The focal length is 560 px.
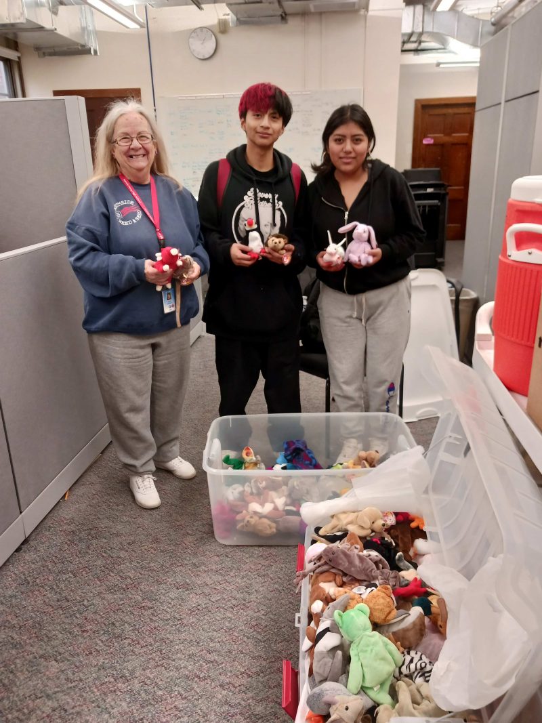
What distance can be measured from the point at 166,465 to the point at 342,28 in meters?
4.64

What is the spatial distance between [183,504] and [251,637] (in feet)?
2.43

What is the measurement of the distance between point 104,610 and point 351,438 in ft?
3.40

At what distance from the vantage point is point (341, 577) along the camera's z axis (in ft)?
4.65

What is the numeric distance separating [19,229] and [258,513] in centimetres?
153

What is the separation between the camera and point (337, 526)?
5.26ft

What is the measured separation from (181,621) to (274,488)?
50 cm

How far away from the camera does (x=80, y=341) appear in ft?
7.86

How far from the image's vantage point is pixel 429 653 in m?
1.22

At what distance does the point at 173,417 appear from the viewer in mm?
2314

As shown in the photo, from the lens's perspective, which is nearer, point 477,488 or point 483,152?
point 477,488

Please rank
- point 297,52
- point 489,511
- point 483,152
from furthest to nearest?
point 297,52
point 483,152
point 489,511

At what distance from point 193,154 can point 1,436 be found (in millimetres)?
4399

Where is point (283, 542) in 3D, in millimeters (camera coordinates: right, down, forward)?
(44, 635, 1980)

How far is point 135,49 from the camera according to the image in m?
5.64

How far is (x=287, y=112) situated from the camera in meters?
1.93

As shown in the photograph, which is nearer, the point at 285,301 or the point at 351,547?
the point at 351,547

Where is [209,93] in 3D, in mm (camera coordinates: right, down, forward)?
(-607, -2628, 5527)

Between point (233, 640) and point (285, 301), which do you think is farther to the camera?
point (285, 301)

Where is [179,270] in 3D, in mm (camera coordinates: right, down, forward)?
(-317, -313, 1946)

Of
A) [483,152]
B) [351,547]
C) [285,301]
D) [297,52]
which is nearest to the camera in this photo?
[351,547]

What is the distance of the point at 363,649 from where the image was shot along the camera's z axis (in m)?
1.16

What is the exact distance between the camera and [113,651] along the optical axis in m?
1.57
